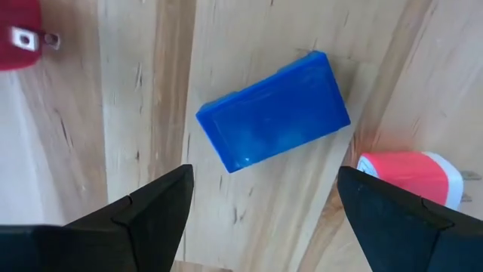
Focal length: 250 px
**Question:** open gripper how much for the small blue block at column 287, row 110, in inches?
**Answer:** Approximately 1.3 in.

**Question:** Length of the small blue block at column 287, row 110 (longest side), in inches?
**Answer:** 2.3 in or so.

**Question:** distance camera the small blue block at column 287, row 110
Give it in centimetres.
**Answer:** It's roughly 10.6 cm from the lens.

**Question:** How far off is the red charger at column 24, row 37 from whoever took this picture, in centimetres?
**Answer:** Around 9.5 cm.

